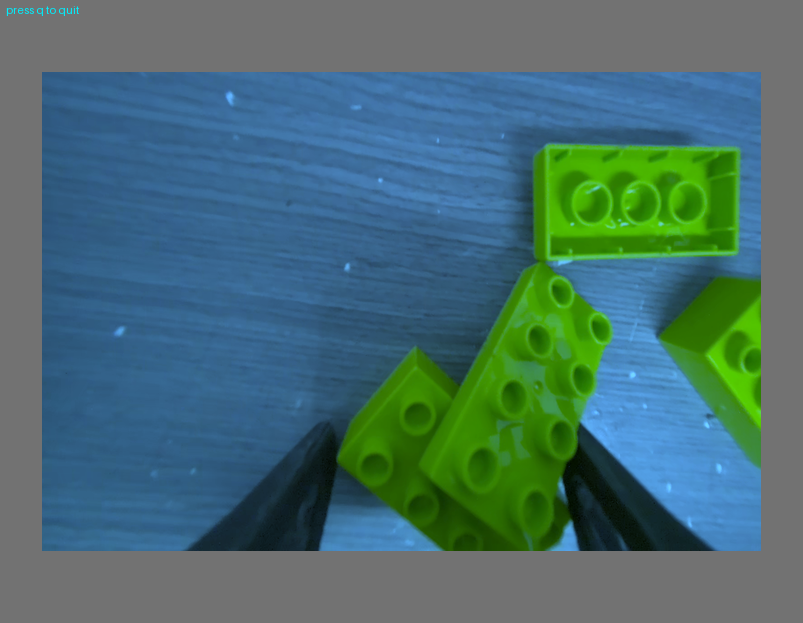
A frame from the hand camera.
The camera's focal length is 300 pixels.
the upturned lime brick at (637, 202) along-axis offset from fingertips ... 3 cm
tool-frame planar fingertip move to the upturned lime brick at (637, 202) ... 6 cm to the right, then 6 cm up
